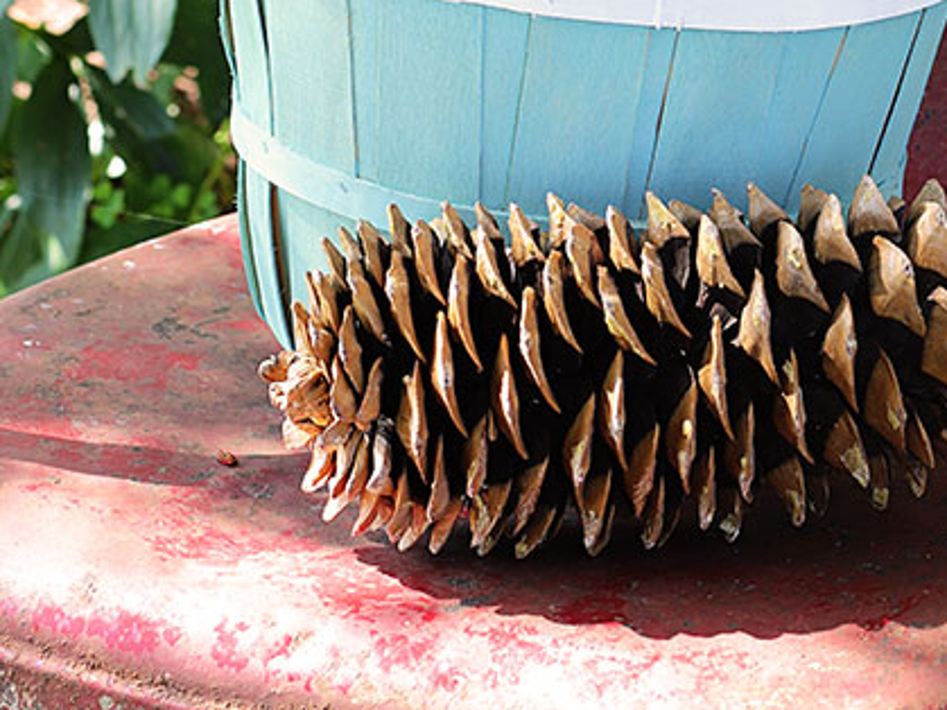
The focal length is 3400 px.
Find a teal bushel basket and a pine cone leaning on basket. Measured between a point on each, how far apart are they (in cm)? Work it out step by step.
Teal bushel basket: pixel (530, 57), depth ≈ 131.7 cm
Pine cone leaning on basket: pixel (665, 360), depth ≈ 128.4 cm
Offset in the image plane ≈ 12.6 cm
Depth offset = 131.7 - 128.4 = 3.3 cm
Distance = √(offset in the image plane² + depth offset²) = √(12.6² + 3.3²) = 13.0 cm
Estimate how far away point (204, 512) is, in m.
1.327
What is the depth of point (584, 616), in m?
1.267
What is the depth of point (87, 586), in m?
1.282
